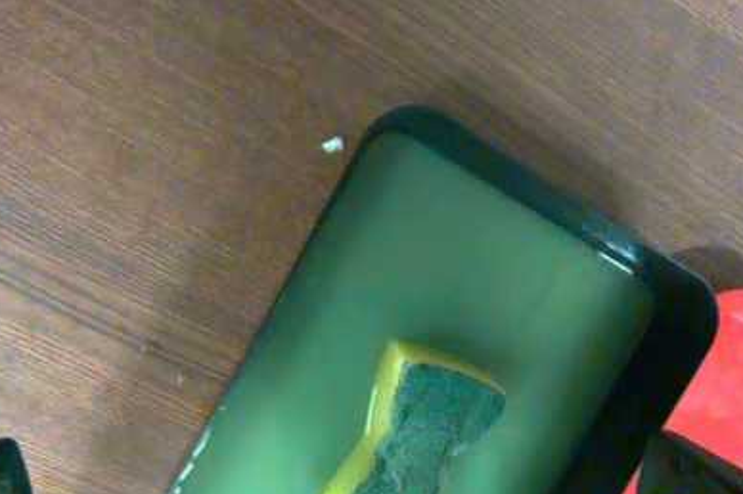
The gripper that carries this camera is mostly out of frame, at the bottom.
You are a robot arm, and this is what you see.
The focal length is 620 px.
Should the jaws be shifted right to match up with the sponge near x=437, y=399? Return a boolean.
true

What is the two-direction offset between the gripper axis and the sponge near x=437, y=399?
right 4.5 cm, then down 11.1 cm

